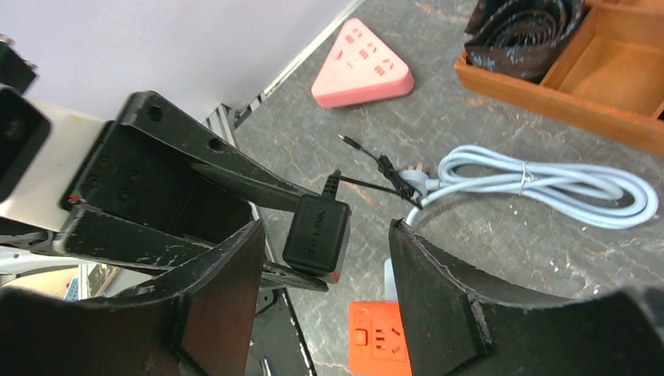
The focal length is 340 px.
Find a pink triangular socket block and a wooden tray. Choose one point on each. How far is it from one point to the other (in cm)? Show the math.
Pink triangular socket block: pixel (365, 74), depth ≈ 43.6 cm
Wooden tray: pixel (598, 92), depth ≈ 31.4 cm
Offset across the image ≈ 21.4 cm
Depth offset = 43.6 - 31.4 = 12.2 cm
Total distance = √(offset across the image² + depth offset²) = √(21.4² + 12.2²) = 24.6 cm
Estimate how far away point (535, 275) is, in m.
0.309
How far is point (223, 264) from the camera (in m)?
0.095
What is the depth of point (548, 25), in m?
0.320
